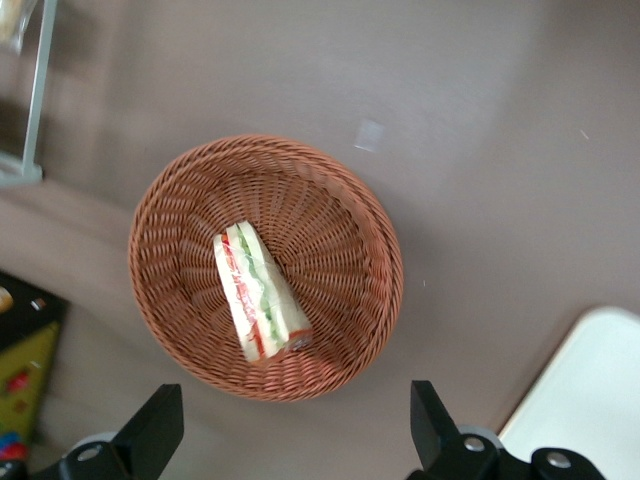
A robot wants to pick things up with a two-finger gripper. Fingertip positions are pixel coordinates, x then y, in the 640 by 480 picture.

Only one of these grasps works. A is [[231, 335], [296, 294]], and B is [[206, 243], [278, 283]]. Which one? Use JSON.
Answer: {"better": "A", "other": "finger_hits_object"}

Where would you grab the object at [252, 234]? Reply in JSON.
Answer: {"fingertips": [[223, 316], [290, 289]]}

